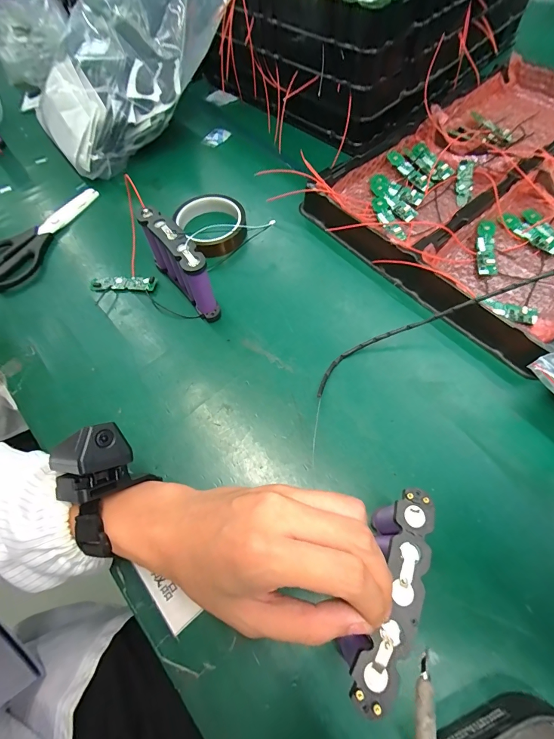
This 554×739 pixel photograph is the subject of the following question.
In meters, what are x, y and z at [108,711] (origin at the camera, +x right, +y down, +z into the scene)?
(-0.140, 0.285, 0.282)

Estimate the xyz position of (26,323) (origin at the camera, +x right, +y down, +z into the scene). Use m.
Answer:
(-0.293, -0.054, 0.397)

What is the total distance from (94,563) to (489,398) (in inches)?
14.71

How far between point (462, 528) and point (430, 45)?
1.987ft

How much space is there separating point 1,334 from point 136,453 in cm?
23.3

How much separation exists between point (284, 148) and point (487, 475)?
0.495 m

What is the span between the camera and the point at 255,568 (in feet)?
0.522

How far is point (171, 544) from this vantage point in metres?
0.204

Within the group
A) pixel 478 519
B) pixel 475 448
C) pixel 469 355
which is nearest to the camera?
pixel 478 519

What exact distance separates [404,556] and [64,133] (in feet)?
2.359

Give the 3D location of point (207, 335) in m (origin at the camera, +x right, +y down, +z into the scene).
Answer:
(-0.077, -0.038, 0.378)

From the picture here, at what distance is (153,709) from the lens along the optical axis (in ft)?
0.934

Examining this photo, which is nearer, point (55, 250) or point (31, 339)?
point (31, 339)

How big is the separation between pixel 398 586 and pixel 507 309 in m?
0.312

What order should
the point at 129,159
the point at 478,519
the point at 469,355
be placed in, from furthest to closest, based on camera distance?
the point at 129,159, the point at 469,355, the point at 478,519

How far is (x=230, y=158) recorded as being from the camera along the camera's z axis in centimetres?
54.0

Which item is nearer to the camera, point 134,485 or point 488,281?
point 134,485

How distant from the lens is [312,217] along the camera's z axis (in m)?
0.456

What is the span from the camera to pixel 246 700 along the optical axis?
0.780 feet

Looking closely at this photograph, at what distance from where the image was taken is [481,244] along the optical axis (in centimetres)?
40.4

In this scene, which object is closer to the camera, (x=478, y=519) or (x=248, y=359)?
(x=478, y=519)

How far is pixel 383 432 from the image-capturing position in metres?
0.321

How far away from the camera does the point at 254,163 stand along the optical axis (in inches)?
20.89
